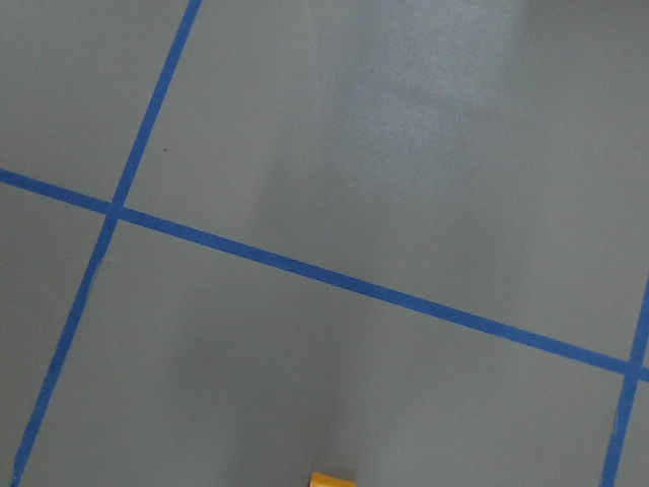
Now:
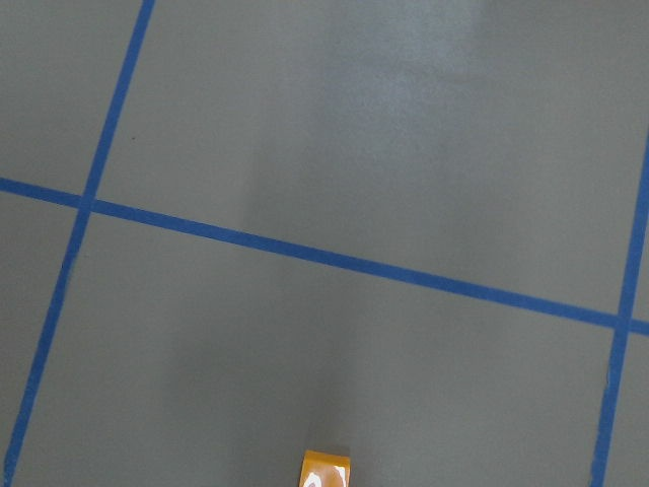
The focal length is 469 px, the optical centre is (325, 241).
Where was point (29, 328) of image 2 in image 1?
[50, 328]
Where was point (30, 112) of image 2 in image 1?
[66, 117]
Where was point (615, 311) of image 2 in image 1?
[625, 358]
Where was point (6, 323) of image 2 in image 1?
[27, 322]
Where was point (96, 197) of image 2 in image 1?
[125, 205]
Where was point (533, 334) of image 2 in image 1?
[544, 373]
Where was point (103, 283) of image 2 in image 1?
[125, 290]
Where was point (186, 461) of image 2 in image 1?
[192, 472]
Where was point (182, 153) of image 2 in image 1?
[210, 169]
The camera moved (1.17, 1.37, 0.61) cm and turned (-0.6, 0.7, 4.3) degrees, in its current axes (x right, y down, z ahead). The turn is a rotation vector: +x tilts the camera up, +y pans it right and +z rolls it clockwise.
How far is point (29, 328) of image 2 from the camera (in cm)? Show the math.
In image 1: (50, 328)
Lens distortion: small
Corrected for the turn = (50, 328) rotated by (0.6, -0.7, -4.3) degrees = (50, 344)
Disparity in x = 50 - 29 = 21 px
Pixels from centre = 50 - 325 = -275 px
Depth = (focal length * move right - pixels from centre * move ahead) / disparity = (469 * 1.17 - (-275) * 0.61) / 21 = (548.73 - (-167.75)) / 21 = 716.48 / 21 = 34.1 cm
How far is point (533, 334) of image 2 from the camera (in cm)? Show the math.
In image 1: (544, 373)
Lens distortion: small
Corrected for the turn = (544, 373) rotated by (0.6, -0.7, -4.3) degrees = (545, 351)
Disparity in y = 351 - 334 = 17 px
Pixels from centre = 351 - 241 = 110 px
Depth = (focal length * move down - pixels from centre * move ahead) / disparity = (469 * 1.37 - 110 * 0.61) / 17 = (642.53 - 67.1) / 17 = 575.43 / 17 = 33.8 cm
